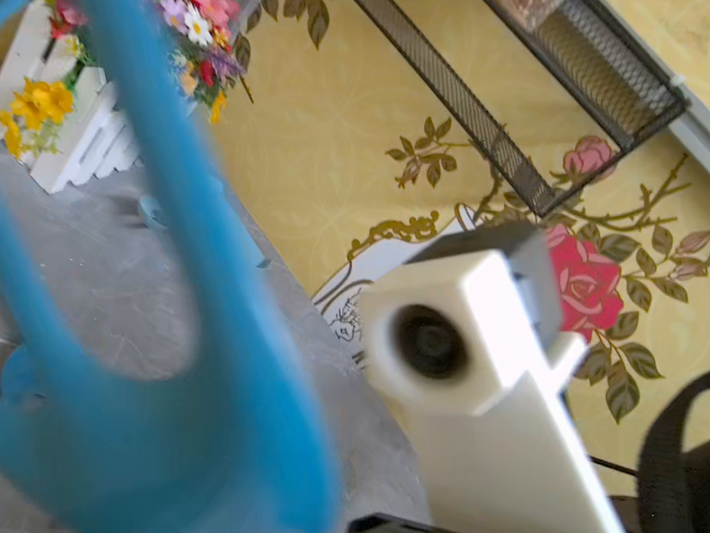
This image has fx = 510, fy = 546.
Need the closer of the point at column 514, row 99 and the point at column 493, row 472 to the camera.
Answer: The point at column 493, row 472
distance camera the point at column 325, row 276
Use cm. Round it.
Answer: Approximately 75cm
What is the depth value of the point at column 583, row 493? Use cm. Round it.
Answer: Approximately 14cm
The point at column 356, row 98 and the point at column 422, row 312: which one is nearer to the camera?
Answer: The point at column 422, row 312
